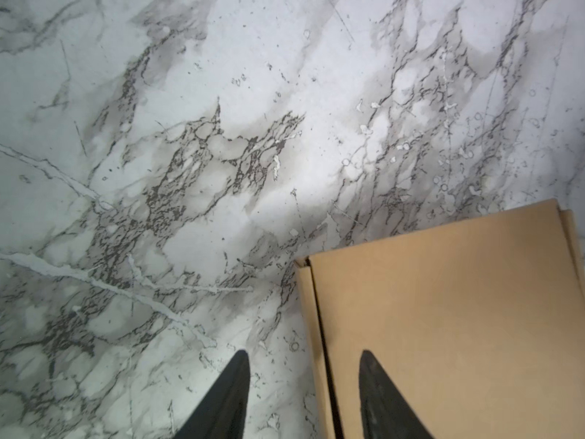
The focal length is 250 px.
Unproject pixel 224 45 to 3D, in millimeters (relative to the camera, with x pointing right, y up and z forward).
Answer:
(-45, 110, 171)

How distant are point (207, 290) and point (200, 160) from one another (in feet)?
0.26

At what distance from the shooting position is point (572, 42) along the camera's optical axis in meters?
0.20

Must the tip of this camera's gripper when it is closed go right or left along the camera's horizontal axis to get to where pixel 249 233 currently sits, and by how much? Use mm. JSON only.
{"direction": "left", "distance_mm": 31}

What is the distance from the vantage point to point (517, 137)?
0.19 meters

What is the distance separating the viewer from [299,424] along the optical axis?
0.16m

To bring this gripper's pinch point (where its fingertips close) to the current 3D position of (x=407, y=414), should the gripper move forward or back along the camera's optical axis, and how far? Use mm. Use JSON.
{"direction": "back", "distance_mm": 30}

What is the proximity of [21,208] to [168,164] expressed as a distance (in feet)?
0.28

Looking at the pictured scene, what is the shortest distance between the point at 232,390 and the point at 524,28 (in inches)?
12.06

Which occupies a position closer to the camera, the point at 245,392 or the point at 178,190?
the point at 245,392

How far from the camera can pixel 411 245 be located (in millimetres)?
121

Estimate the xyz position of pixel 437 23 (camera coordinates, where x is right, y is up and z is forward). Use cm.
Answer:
(11.1, 14.0, 18.7)

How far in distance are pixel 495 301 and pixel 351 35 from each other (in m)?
0.18

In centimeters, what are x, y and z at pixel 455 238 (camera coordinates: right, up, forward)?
(8.4, -0.9, 12.3)

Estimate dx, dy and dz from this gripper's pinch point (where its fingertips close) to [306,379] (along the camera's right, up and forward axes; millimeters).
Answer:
(7, -47, 69)

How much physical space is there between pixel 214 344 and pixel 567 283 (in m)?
0.21

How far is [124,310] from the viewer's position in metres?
0.15

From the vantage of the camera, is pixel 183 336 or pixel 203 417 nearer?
pixel 203 417

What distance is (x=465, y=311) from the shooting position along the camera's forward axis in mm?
120

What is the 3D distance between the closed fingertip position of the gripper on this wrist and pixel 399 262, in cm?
6.6

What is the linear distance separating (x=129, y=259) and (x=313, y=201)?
12.2 cm

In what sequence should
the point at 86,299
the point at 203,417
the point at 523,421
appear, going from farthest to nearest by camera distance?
1. the point at 86,299
2. the point at 523,421
3. the point at 203,417

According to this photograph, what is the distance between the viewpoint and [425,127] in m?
0.18

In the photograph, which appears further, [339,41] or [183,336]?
[339,41]

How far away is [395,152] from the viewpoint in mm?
177

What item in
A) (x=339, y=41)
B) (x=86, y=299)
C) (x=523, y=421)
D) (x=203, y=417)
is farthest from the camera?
(x=339, y=41)

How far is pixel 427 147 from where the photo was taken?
0.18 metres
